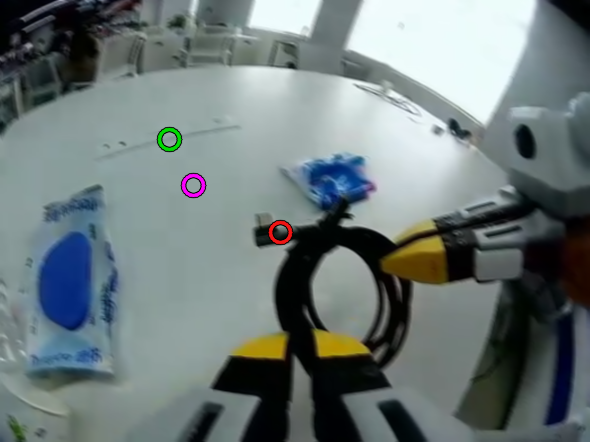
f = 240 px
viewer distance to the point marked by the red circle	127 mm.
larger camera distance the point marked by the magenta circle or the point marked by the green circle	The point marked by the green circle.
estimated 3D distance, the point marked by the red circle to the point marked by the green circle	344 mm.
